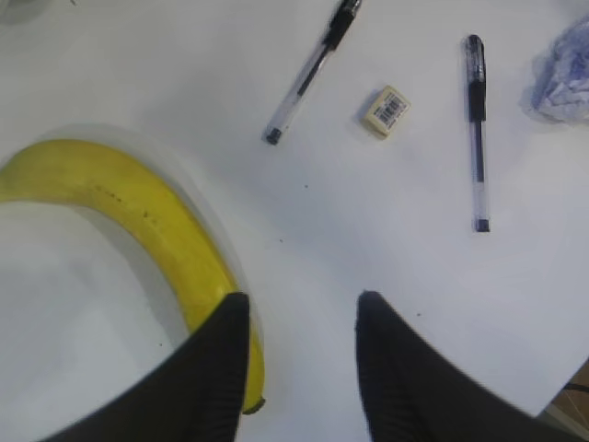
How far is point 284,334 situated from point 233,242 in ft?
0.22

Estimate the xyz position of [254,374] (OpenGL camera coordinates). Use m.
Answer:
(-0.022, -0.093, -0.250)

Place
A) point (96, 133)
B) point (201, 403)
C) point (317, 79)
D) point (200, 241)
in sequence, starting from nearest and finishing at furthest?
point (201, 403) → point (200, 241) → point (96, 133) → point (317, 79)

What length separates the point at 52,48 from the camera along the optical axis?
0.28 meters

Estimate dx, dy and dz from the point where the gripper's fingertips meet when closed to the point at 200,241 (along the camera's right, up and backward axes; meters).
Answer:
(-0.054, 0.012, -0.126)

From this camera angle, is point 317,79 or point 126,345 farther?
point 317,79

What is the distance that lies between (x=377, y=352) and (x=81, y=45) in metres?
0.28

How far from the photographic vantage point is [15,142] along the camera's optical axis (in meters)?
0.27

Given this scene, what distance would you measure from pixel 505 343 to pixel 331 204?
156mm

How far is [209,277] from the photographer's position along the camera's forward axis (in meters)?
0.24

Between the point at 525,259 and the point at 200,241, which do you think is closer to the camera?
the point at 200,241

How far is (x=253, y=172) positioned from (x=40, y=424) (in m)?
0.18

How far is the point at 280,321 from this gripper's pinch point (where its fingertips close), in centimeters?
17.0

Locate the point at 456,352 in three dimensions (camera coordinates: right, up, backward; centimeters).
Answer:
(11.0, -9.9, -30.9)

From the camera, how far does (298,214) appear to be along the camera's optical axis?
0.30 meters

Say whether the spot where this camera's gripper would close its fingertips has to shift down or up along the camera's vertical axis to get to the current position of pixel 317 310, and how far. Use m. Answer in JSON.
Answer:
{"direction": "down", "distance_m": 0.036}

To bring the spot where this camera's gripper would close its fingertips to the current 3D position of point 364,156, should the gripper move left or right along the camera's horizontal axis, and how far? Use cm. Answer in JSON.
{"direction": "right", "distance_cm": 4.7}

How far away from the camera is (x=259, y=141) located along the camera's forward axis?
0.30 meters

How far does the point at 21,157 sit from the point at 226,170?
0.368 feet

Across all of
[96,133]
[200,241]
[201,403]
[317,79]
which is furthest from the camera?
[317,79]

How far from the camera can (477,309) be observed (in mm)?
317

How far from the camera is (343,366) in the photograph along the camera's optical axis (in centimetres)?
28.9

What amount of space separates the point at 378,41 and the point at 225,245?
185mm

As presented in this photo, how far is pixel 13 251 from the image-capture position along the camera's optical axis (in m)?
0.26

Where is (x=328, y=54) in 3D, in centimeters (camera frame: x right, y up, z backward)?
(2.3, 10.6, -31.9)

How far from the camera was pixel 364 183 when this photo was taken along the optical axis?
12.32 inches
